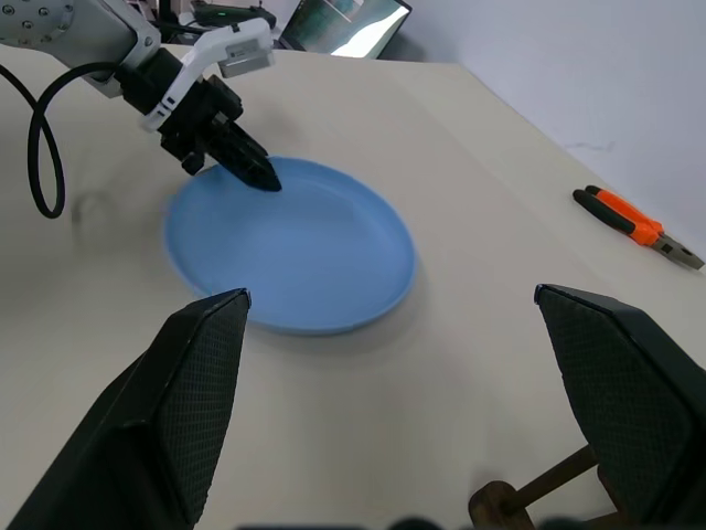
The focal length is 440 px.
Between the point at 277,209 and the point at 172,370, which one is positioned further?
the point at 277,209

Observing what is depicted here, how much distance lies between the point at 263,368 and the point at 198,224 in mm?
125

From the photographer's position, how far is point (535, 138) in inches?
24.64

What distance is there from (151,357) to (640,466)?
0.08 metres

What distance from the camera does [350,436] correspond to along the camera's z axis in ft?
0.81

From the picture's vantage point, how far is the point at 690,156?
50.2 cm

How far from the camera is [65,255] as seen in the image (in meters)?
0.28

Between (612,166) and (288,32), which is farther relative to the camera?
(288,32)

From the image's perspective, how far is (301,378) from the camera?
10.34 inches

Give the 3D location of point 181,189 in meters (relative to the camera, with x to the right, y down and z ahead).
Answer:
(-0.126, -0.058, 0.328)

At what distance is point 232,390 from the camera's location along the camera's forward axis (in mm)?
91

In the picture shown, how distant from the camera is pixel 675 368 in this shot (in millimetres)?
65

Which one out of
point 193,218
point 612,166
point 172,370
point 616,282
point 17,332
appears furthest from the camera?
point 612,166

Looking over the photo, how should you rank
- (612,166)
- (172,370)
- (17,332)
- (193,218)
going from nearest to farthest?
(172,370) → (17,332) → (193,218) → (612,166)

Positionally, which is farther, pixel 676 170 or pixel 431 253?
pixel 676 170

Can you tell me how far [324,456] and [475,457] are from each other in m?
0.09

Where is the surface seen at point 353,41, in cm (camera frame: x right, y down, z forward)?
(1.0, -42.8, 82.4)

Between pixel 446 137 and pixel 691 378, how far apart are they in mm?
523

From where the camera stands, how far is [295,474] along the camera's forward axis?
22.4cm

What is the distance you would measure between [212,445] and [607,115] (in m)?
0.66

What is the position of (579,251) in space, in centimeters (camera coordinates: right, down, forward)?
(23.9, -1.5, 44.7)

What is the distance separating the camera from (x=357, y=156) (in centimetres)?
45.2

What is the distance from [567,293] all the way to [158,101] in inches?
11.94
